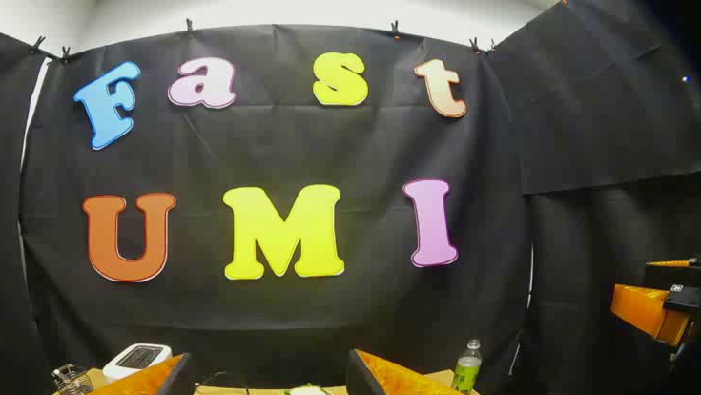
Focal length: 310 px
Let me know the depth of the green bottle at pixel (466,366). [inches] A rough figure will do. Looks like 21 inches.
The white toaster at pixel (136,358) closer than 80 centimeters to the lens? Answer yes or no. yes
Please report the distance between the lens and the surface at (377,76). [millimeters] 992 millimeters, roughly.
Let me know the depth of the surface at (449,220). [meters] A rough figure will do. 0.92 meters.
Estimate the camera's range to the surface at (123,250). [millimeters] Approximately 669 millimeters.
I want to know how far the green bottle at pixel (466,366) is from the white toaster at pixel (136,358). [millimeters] Estimated: 755 millimeters.
